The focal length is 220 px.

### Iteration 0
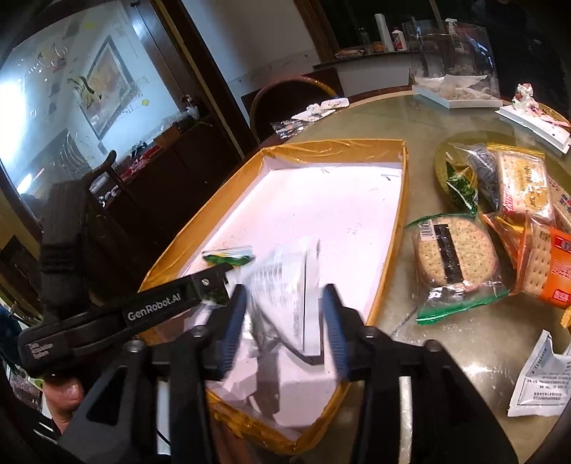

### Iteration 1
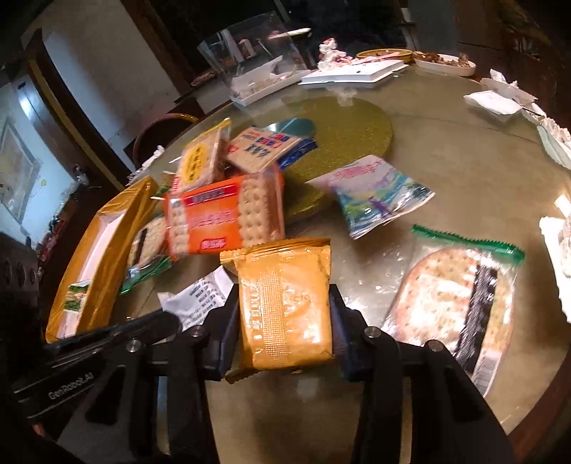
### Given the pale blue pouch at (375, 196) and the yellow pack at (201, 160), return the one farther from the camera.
the yellow pack

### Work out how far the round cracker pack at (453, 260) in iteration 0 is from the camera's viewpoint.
approx. 13.0 cm

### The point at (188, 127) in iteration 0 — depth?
approx. 110.4 cm

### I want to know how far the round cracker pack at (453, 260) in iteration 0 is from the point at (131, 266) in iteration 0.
approx. 101.7 cm

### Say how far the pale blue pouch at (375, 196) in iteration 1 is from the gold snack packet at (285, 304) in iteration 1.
approx. 9.9 cm

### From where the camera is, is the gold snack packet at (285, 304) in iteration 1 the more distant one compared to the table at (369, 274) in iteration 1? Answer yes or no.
no

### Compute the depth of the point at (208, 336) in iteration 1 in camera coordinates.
approx. 7.5 cm

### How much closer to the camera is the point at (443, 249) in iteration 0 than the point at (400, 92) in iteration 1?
16.8 cm

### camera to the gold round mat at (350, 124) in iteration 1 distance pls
approx. 26.2 cm

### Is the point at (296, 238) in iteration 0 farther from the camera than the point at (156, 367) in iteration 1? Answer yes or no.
yes

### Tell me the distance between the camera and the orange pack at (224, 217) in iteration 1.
approx. 16.3 cm

